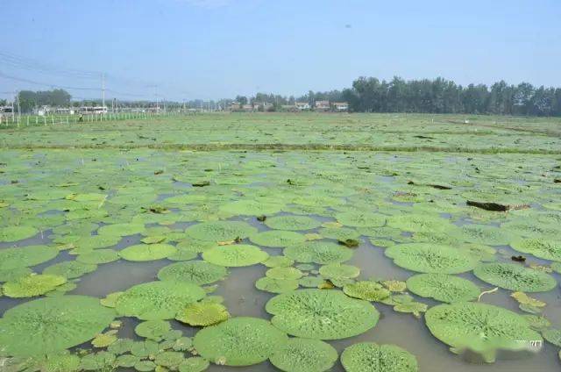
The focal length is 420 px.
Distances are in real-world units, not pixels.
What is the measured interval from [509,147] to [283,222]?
1121cm

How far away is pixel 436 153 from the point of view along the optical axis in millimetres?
11438

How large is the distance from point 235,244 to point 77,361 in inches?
71.7

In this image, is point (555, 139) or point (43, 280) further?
point (555, 139)

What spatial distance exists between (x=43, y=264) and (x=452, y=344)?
2917 millimetres

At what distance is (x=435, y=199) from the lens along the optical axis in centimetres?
558

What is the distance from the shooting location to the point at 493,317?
97.2 inches

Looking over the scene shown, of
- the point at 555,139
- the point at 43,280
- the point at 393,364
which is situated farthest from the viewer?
the point at 555,139

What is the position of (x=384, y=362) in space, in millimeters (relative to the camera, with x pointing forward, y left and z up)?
(2021, -501, -852)

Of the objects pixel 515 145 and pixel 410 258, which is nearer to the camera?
pixel 410 258

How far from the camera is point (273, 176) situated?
7.21 metres

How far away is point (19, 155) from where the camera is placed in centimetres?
964

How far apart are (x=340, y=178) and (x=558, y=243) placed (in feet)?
12.2

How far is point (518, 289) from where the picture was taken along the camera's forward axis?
2.90 metres

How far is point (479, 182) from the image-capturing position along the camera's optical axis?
700 cm

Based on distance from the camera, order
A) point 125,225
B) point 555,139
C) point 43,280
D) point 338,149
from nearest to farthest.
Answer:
point 43,280 → point 125,225 → point 338,149 → point 555,139

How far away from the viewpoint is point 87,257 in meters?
3.35

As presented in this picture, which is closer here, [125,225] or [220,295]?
[220,295]

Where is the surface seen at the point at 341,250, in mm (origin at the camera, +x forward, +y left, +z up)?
(3578, -520, -550)

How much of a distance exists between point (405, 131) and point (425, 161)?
11.9 metres

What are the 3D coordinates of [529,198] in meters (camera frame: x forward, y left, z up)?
(5.73, -3.41, -0.17)

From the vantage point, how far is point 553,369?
6.72 ft

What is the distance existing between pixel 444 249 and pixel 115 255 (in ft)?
9.10
